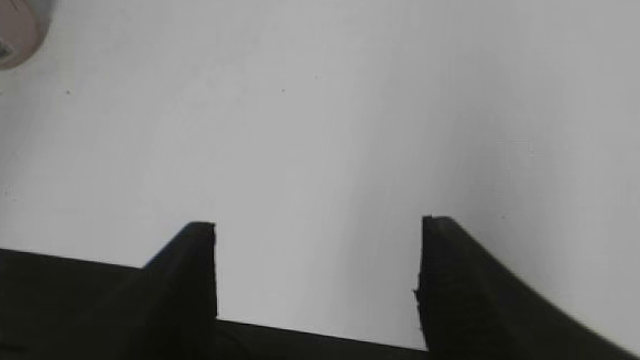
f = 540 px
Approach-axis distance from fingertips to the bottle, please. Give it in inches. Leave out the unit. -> 11.6
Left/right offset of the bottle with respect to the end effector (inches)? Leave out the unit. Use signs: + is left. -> +8.6
